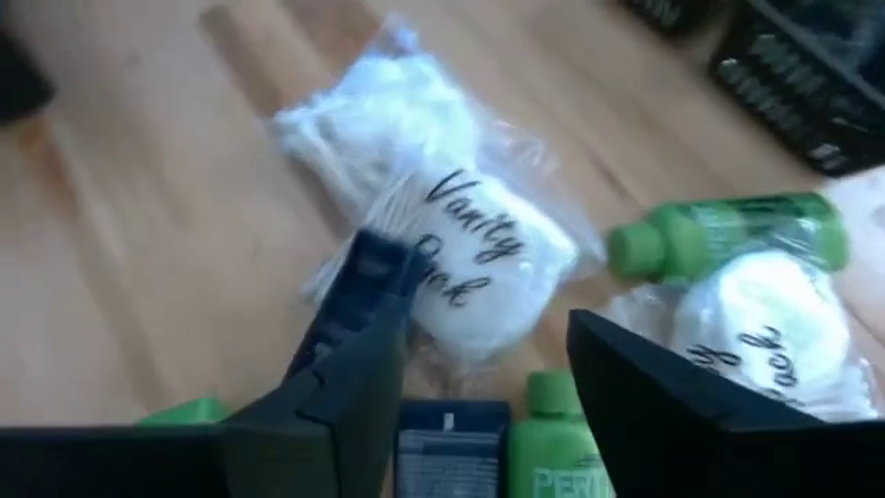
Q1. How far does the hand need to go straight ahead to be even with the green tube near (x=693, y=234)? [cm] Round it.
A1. Still 8 centimeters.

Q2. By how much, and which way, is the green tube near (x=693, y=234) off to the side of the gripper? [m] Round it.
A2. 0.09 meters to the right, more or less.

